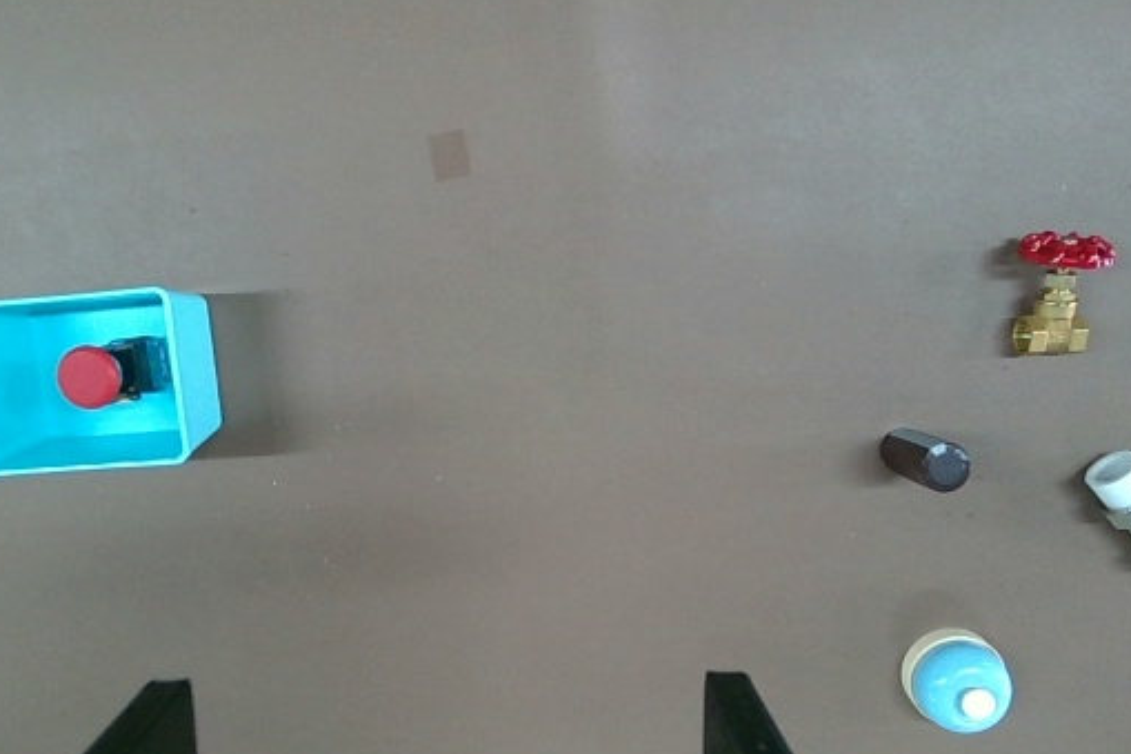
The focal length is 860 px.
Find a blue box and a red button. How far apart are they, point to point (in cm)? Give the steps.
Blue box: at (25, 428), depth ≈ 57.3 cm
Red button: at (89, 372), depth ≈ 51.1 cm
Difference in the image plane ≈ 8.3 cm
Depth difference = 57.3 − 51.1 = 6.2 cm
Total distance = √(difference in the image plane² + depth difference²) = √(8.3² + 6.2²) = 10.4 cm
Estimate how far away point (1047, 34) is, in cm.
51.5
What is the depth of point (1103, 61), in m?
0.52
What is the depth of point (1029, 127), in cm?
52.3
